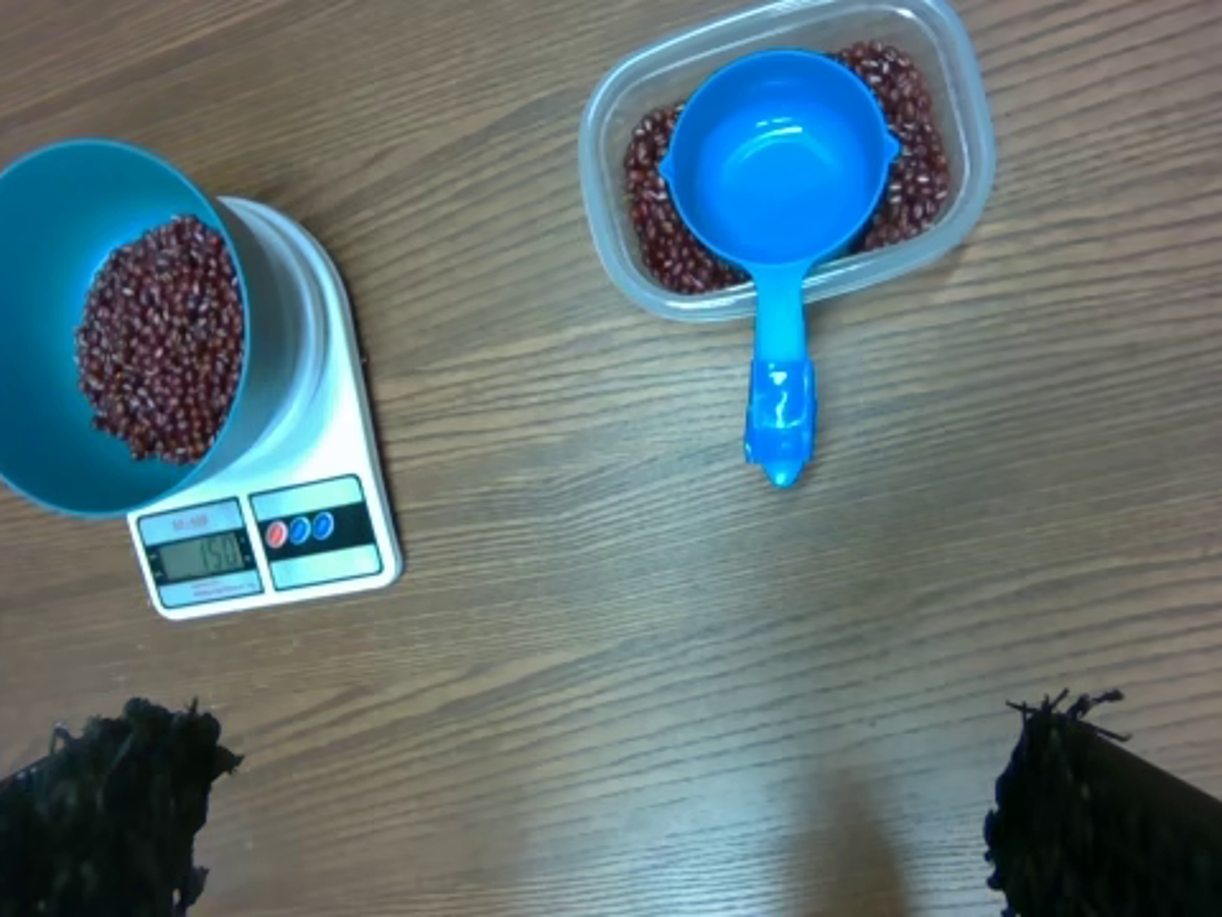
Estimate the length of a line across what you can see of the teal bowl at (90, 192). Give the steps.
Actual size ≈ 16.4 cm
Edges: (21, 159), (183, 485)
Size in the image = √((183 - 21)² + (485 - 159)²) = 364 px
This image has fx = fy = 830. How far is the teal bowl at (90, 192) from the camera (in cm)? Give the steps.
Depth = focal length × actual size / size in the image = 830 × 16.4 / 364 = 37.4 cm
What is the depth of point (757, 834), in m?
0.41
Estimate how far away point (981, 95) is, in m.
0.31
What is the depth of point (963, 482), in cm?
38.8
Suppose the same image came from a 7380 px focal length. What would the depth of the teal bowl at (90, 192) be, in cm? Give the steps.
Depth = focal length × actual size / size in the image = 7380 × 16.4 / 364 = 332.5 cm
